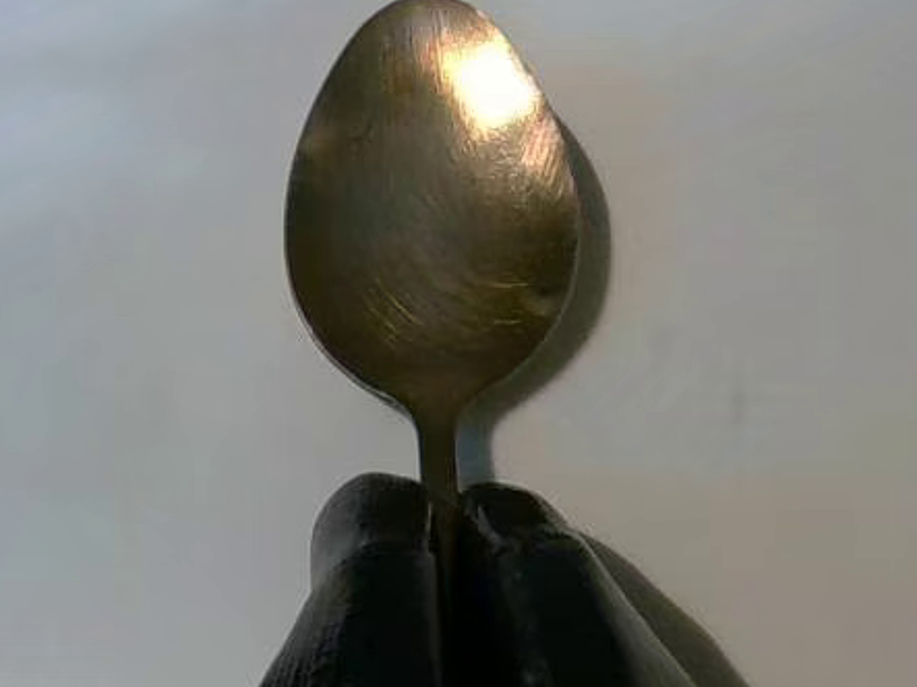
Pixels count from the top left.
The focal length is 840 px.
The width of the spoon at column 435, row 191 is 4.6 cm.
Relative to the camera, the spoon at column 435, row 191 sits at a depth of 11.8 cm.
